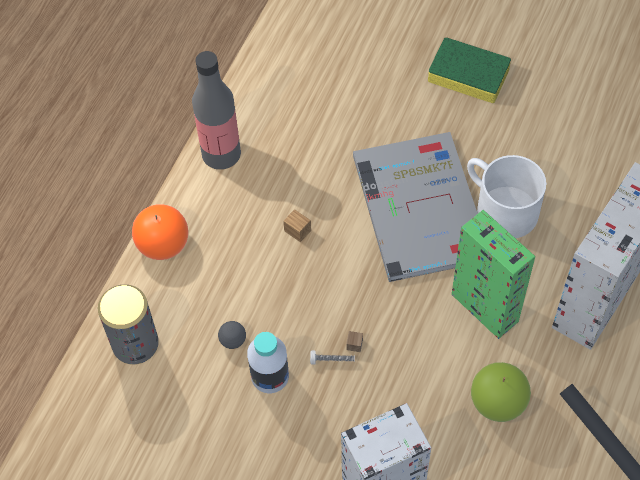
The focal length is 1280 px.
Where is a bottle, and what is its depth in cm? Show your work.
Position in the image: (268, 363)
Endpoints: (249, 364), (287, 360)
Size in pixels = sqrt((287 - 249)**2 + (364 - 360)**2) = 38 px
Physical size ~ 5.0 cm
Depth = focal length * physical size / size in pixels = 1280 * 5.0 / 38 = 168.4 cm
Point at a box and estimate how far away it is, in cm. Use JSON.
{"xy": [603, 266], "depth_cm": 160.1}
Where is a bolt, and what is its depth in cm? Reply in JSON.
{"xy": [329, 357], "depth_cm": 177.0}
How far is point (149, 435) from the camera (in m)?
1.733
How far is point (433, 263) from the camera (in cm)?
183.8
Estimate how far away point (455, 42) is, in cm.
201.4
